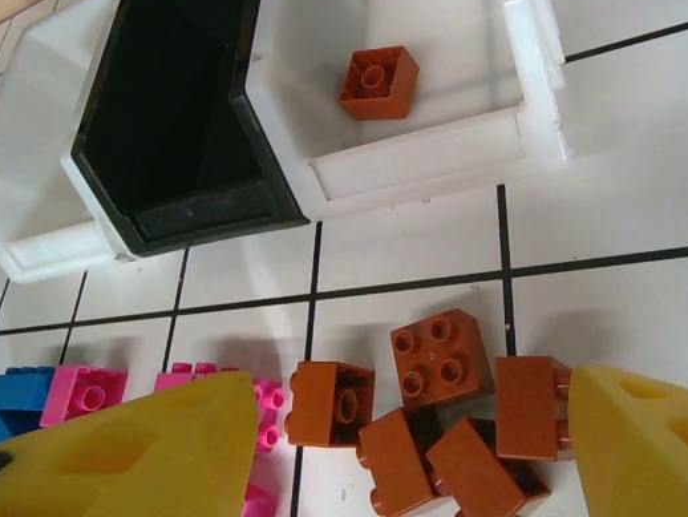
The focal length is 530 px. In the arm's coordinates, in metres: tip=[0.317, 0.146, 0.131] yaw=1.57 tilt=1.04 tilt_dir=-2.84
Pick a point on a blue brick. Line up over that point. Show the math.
Blue brick: at (21, 390)
Where the gripper would land: (541, 434)
Gap right in the image ≈ -0.292 m
Gap up in the image ≈ 0.038 m
Image right, in the arm's axes = (cos(yaw), sin(yaw)) = (cos(1.57), sin(1.57)) = (0.001, 1.000)
Image up, in the arm's axes = (-sin(yaw), cos(yaw)) = (-1.000, 0.001)
Move = gap right × image right + gap up × image up = -0.292 × (0.001, 1.000) + 0.038 × (-1.000, 0.001) = (-0.038, -0.292) m
Target = tip + move = (0.317, 0.146) + (-0.038, -0.292) = (0.279, -0.146) m
Length of the move = √((-0.038)² + (-0.292)²) = 0.294 m
Lined up to begin with (within 0.02 m)? 0.294 ≥ 0.02, so no
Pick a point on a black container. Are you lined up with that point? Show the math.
Black container: at (173, 150)
Where the gripper would land: (541, 434)
Gap right in the image ≈ -0.199 m
Gap up in the image ≈ 0.169 m
Image right, in the arm's axes = (cos(yaw), sin(yaw)) = (cos(1.57), sin(1.57)) = (0.001, 1.000)
Image up, in the arm's axes = (-sin(yaw), cos(yaw)) = (-1.000, 0.001)
Move = gap right × image right + gap up × image up = -0.199 × (0.001, 1.000) + 0.169 × (-1.000, 0.001) = (-0.169, -0.199) m
Target = tip + move = (0.317, 0.146) + (-0.169, -0.199) = (0.148, -0.053) m
Length of the move = √((-0.169)² + (-0.199)²) = 0.261 m
Lined up (within 0.02 m)? 0.261 ≥ 0.02, so no
